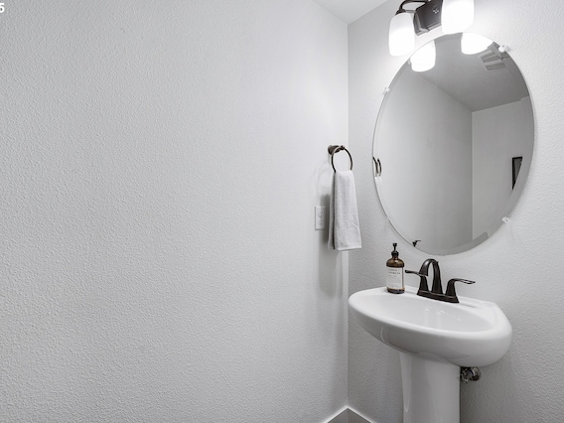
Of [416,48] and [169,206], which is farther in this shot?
[416,48]

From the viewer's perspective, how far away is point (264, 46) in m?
1.33

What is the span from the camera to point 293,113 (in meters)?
1.45

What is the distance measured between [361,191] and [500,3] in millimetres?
940

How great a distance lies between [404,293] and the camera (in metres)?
1.36

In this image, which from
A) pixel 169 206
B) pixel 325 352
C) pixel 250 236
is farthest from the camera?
pixel 325 352

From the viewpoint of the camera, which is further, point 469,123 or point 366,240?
point 366,240

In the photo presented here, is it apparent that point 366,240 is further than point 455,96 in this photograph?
Yes

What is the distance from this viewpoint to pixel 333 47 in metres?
1.65

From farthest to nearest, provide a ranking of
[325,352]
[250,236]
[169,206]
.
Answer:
1. [325,352]
2. [250,236]
3. [169,206]

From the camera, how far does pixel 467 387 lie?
125 cm

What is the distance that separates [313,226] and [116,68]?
105 centimetres

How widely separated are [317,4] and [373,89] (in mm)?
536

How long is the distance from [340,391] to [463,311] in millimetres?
876

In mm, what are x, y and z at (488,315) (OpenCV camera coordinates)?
(729, 367, 1062)

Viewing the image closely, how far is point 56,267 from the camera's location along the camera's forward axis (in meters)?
0.84

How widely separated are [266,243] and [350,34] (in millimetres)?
1317

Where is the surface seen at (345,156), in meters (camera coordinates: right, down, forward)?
(0.36, -0.32, 1.71)

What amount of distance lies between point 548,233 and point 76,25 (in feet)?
5.50

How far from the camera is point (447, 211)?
1.35 meters

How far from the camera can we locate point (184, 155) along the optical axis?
1.09 metres

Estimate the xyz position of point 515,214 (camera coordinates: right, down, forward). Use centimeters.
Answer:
(88, 1, 113)

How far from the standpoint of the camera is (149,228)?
1005 millimetres
